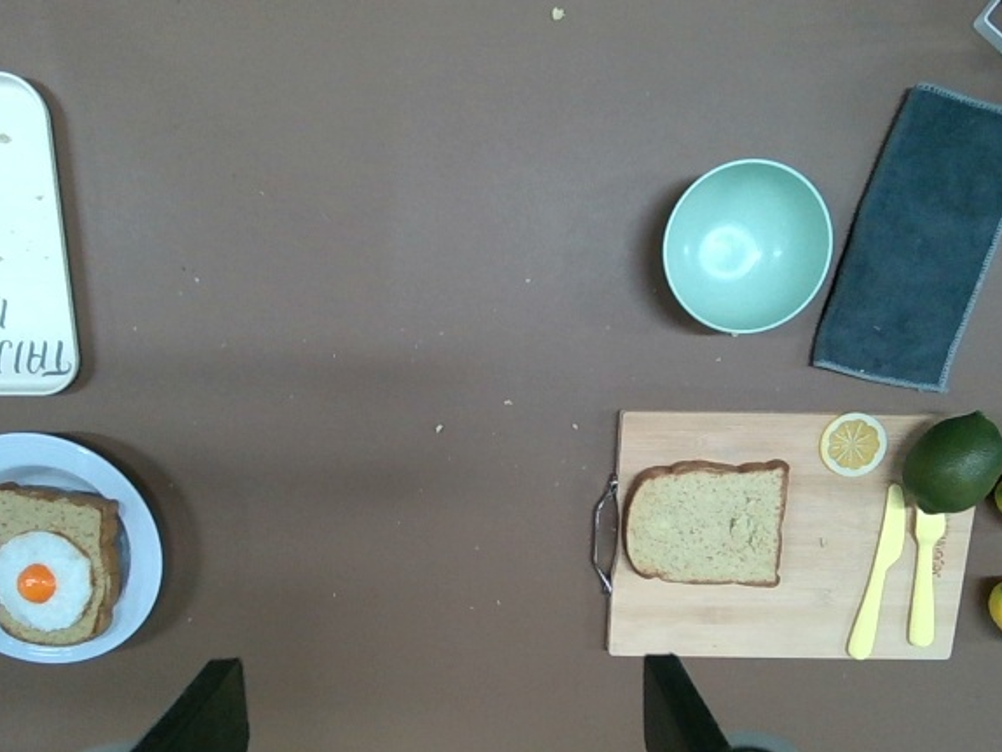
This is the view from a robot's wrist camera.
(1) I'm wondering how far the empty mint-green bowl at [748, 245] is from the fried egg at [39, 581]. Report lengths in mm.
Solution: 679
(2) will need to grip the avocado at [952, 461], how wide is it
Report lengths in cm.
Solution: 8.7
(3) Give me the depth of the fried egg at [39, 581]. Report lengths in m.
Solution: 0.587
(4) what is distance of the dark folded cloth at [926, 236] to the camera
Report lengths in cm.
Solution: 57.1
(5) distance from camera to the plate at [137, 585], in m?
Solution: 0.613
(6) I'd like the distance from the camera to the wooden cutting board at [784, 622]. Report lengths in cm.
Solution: 63.6
